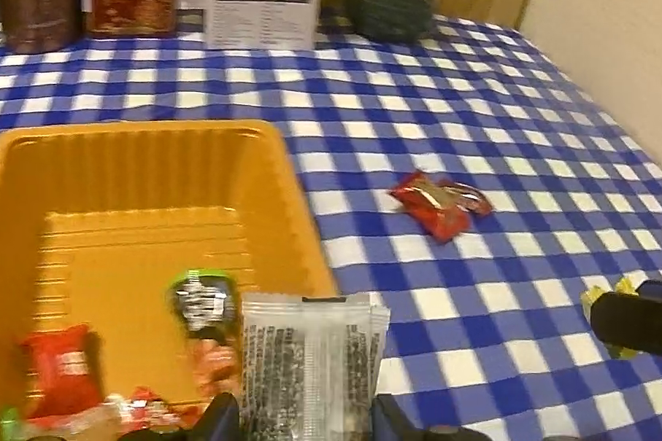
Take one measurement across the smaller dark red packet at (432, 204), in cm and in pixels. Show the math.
True size ≈ 6.5 cm
Opposite edges: (405, 177), (461, 232)
Size in pixels = √((461 − 405)² + (232 − 177)²) = 78 px
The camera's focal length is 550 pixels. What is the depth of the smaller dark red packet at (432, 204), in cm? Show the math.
Distance from the camera = focal length × true size / size in pixels = 550 × 6.5 / 78 = 45.8 cm
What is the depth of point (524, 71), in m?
0.71
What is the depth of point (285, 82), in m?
0.58
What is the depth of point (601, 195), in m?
0.52
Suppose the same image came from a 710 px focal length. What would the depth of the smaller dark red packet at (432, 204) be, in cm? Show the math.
Distance from the camera = focal length × true size / size in pixels = 710 × 6.5 / 78 = 59.2 cm
